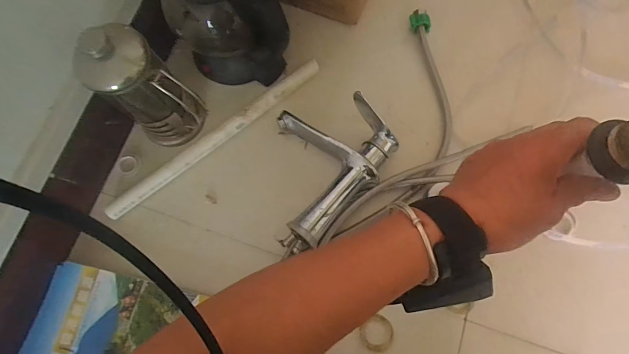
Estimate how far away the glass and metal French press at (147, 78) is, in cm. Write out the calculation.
Opposite edges: (80, 34), (200, 131)
Physical size ≈ 20.9 cm
Size in pixels = sqrt((200 - 80)^2 + (131 - 34)^2) = 154 px
Focal length ≈ 340 px
Distance = focal length * physical size / size in pixels = 340 * 20.9 / 154 = 46.1 cm
